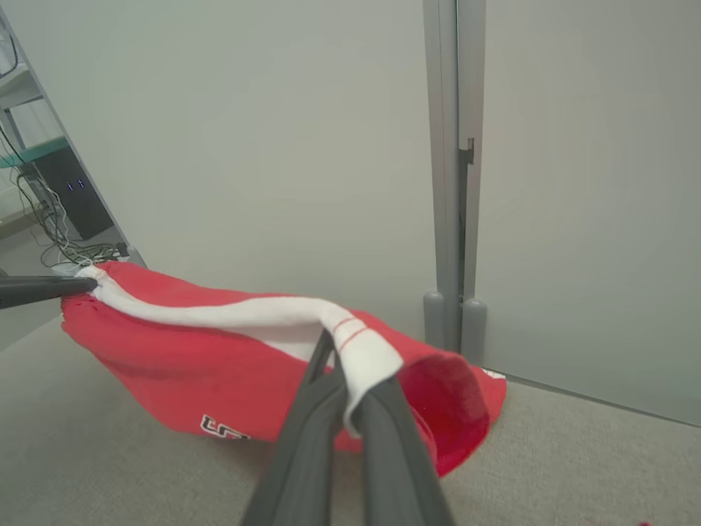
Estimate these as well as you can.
> Tell me how far into the scene the grey post at (453, 218) sits, measured from the camera. [metres] Roughly is fine. Reply in plain English.
It's 0.57 m away.
> From where the camera stands, is the surface at (266, 203) or the surface at (656, 278) closer? Reply in plain English.
Closer: the surface at (656, 278)
> Determine the distance from the surface at (285, 275) to the surface at (321, 184). [metres] Roughly is fine. Reply in plain English.
Approximately 0.27 m.
> Give me the range from the camera to the surface at (285, 275). [metres] Roughly is fine. Reply in plain English.
The surface at (285, 275) sits about 0.83 m away.
> how far away is the surface at (321, 184) from the camera in this shot
[metres] Roughly is fine. Reply in plain English.
0.65 m from the camera.
> Estimate depth: the surface at (381, 279). [metres] Roughly is fine. Reply in plain English.
Close to 0.70 m.
